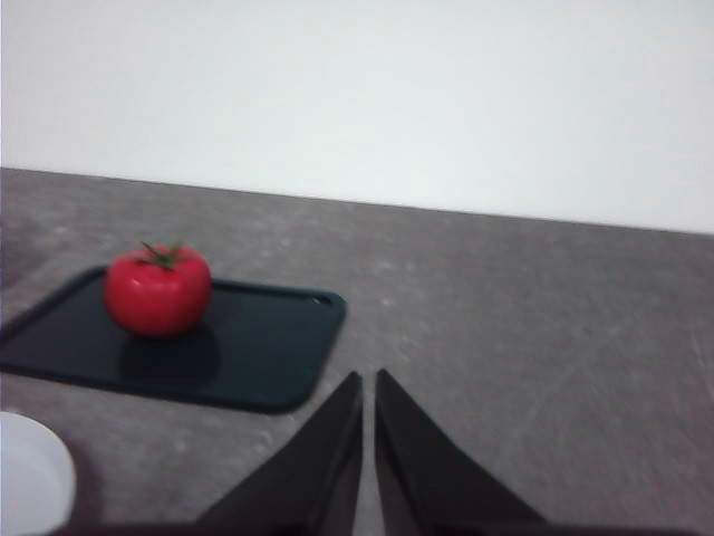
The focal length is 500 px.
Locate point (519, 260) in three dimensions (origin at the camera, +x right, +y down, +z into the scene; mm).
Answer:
(180, -7, 592)

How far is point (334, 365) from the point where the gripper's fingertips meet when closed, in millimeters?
285

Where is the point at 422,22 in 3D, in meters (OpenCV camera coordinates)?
(0.071, -0.306, 0.634)

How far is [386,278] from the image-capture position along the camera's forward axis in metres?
0.536

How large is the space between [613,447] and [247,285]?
341 millimetres

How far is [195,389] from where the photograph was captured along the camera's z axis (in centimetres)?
36.4

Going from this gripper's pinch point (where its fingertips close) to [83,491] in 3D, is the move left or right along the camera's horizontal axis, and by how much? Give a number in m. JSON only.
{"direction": "left", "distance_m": 0.164}

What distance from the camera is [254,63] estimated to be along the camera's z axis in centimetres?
68.5

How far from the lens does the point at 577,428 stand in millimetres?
354

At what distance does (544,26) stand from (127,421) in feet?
2.015

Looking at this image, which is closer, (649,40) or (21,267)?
(21,267)

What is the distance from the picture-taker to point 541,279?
0.553m

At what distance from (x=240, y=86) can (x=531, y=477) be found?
61.1 centimetres

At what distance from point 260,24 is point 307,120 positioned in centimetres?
13.3

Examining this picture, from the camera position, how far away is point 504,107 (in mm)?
663

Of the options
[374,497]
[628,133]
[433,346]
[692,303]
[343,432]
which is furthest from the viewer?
[628,133]

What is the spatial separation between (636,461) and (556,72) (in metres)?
0.486

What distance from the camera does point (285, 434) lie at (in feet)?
1.099

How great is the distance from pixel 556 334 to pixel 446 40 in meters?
0.398

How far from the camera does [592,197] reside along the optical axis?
0.695 metres

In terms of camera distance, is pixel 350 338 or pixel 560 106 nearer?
pixel 350 338

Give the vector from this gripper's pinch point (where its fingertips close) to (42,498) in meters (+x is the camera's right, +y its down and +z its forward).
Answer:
(-0.180, 0.099, 0.155)

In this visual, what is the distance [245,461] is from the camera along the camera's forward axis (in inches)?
12.39

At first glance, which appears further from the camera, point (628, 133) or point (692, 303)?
point (628, 133)

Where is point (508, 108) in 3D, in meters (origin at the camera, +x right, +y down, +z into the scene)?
(0.187, -0.207, 0.663)

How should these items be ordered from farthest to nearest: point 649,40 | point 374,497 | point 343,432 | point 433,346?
point 649,40
point 433,346
point 374,497
point 343,432

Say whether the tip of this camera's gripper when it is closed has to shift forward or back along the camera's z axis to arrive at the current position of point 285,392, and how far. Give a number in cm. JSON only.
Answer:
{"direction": "forward", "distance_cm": 24.2}
